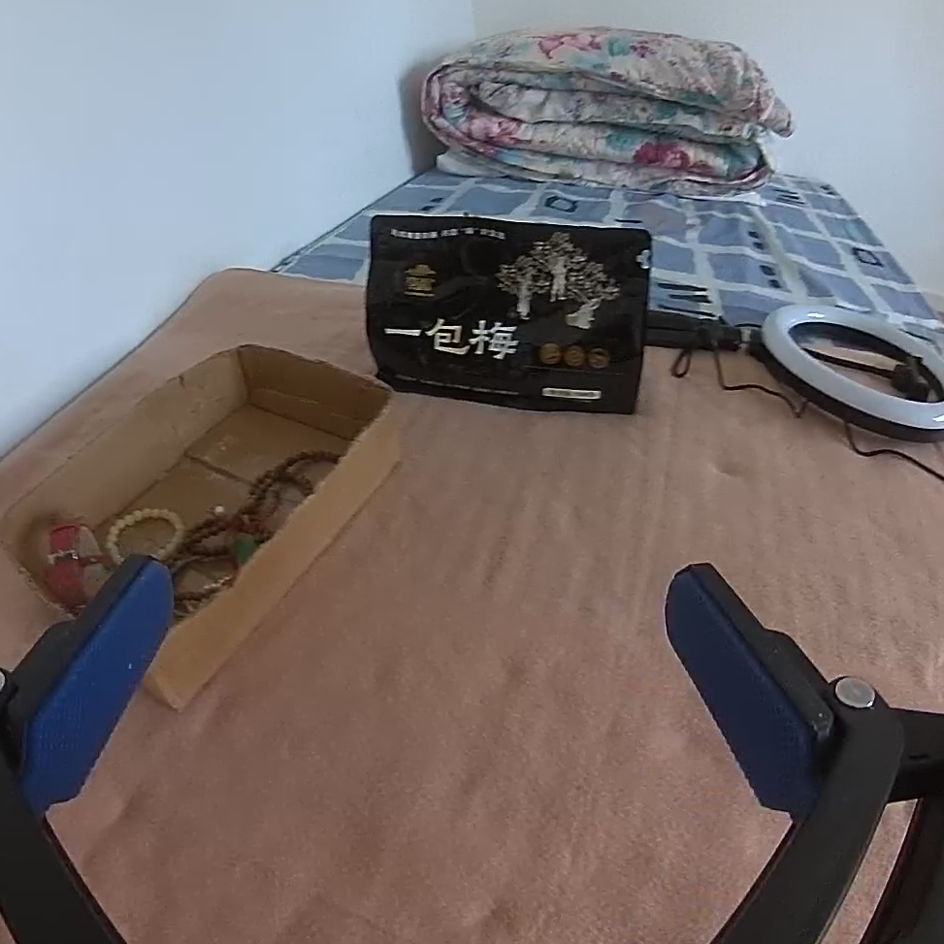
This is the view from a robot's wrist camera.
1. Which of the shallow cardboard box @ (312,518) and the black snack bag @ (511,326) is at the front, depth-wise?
The shallow cardboard box
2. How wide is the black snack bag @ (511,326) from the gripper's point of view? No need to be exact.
Approximately 15 cm
